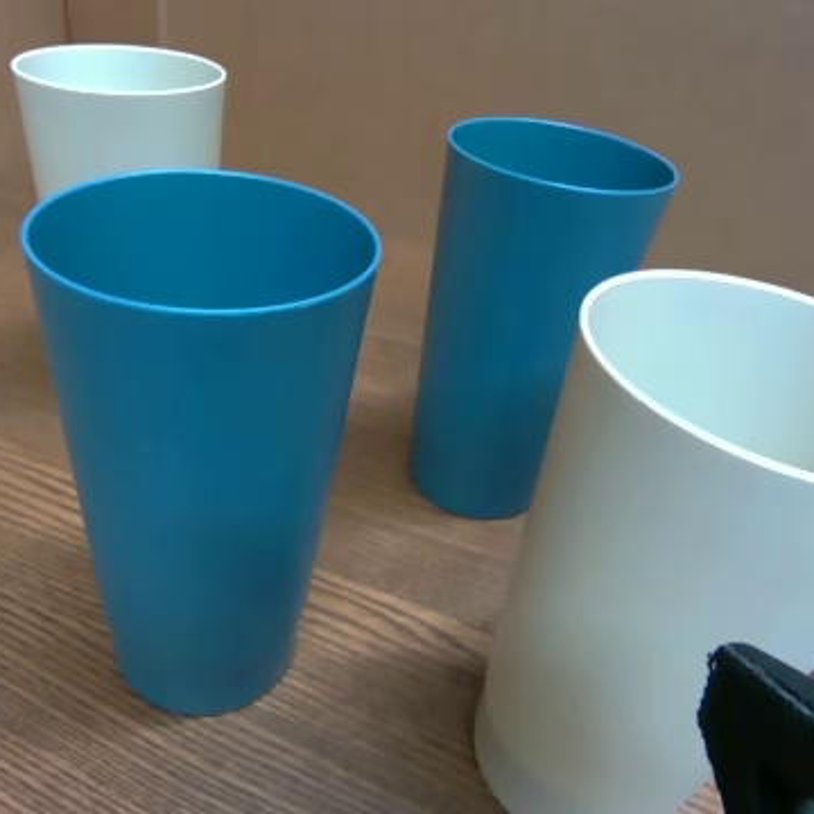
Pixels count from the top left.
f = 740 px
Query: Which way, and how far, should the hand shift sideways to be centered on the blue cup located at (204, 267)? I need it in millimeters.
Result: The lateral offset of the blue cup located at (204, 267) from the gripper fingertips is 47 mm left.
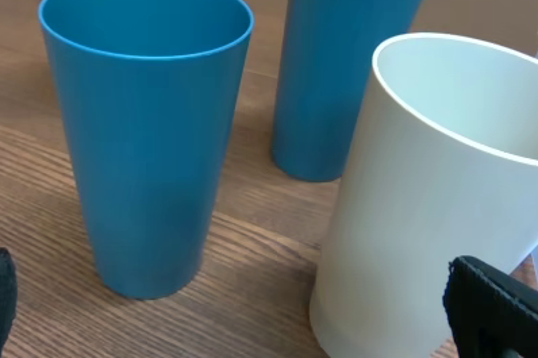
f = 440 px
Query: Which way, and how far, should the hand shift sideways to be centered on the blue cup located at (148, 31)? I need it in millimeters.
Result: The lateral offset of the blue cup located at (148, 31) from the gripper fingertips is 47 mm left.
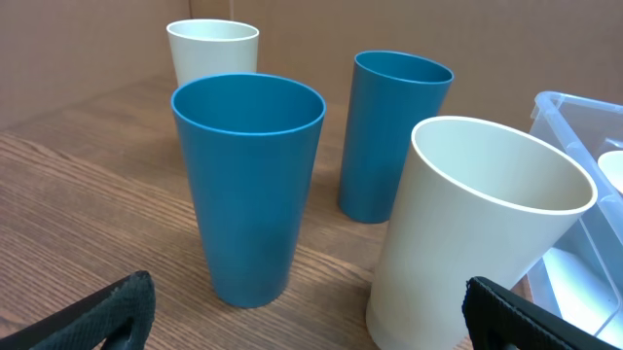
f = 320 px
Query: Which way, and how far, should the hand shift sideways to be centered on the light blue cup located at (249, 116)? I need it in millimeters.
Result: The lateral offset of the light blue cup located at (249, 116) from the gripper fingertips is 47 mm left.
